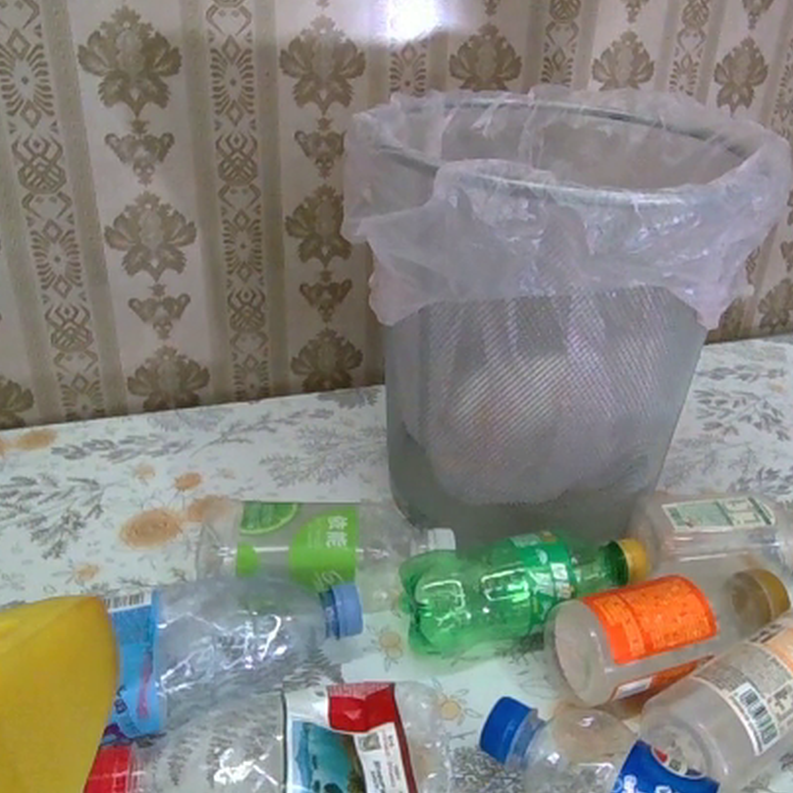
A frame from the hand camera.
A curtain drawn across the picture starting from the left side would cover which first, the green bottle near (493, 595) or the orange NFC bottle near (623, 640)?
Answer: the green bottle
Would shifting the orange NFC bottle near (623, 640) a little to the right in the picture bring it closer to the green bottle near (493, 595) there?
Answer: no
